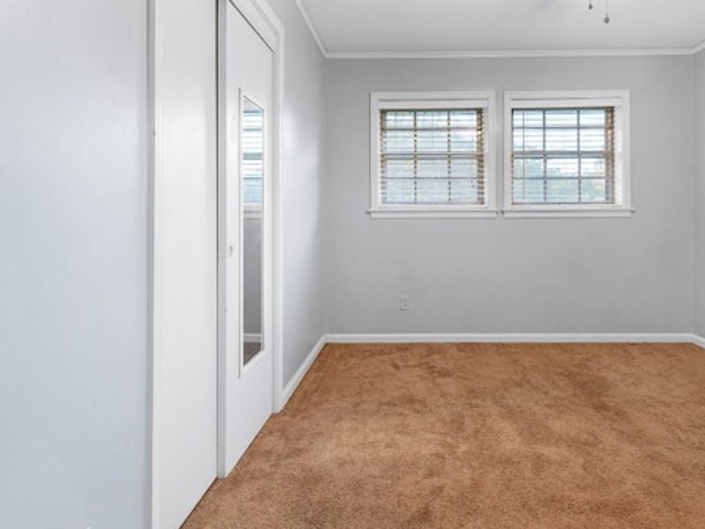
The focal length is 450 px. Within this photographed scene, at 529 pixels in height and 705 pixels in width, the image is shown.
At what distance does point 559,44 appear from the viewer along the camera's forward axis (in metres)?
3.60

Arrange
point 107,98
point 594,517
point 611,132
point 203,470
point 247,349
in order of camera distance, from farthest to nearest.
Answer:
point 611,132 → point 247,349 → point 203,470 → point 594,517 → point 107,98

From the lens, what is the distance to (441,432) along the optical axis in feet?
7.80

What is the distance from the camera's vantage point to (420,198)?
162 inches

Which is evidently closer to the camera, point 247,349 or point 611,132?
point 247,349

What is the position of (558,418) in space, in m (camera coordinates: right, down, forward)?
(1.17, 0.87, 2.47)

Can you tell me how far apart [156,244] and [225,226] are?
0.65 metres

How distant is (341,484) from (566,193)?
322cm

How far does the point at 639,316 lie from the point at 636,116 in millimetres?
1800

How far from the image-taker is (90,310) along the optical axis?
1160 mm

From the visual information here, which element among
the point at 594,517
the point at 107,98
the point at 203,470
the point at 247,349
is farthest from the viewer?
the point at 247,349

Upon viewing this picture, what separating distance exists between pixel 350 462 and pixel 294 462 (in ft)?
0.86

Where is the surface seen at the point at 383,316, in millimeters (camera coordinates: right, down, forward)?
(308, 466, 4148)

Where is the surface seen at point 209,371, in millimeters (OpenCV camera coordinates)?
(-568, 430, 1959)

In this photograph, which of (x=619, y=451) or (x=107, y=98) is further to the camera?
(x=619, y=451)

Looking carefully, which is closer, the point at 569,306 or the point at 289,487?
the point at 289,487

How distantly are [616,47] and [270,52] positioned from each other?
121 inches

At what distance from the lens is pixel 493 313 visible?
4006 millimetres

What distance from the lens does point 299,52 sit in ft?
10.3

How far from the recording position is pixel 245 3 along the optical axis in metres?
2.10

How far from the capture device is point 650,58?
3630mm

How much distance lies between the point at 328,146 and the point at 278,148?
5.11 feet

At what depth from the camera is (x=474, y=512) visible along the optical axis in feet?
5.63
